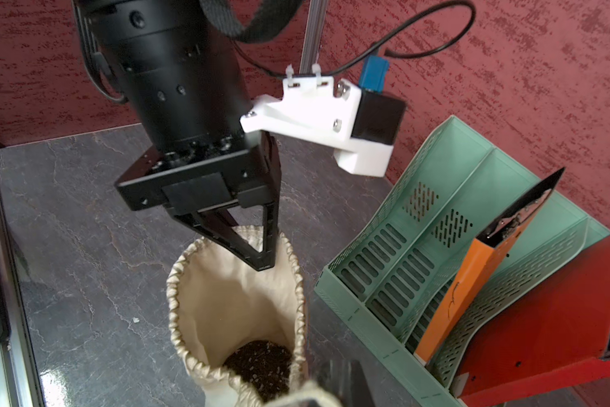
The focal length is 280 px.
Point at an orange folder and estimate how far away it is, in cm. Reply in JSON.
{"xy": [491, 246], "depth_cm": 26.1}
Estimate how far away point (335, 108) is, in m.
0.16
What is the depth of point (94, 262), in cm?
44.4
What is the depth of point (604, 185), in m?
0.42
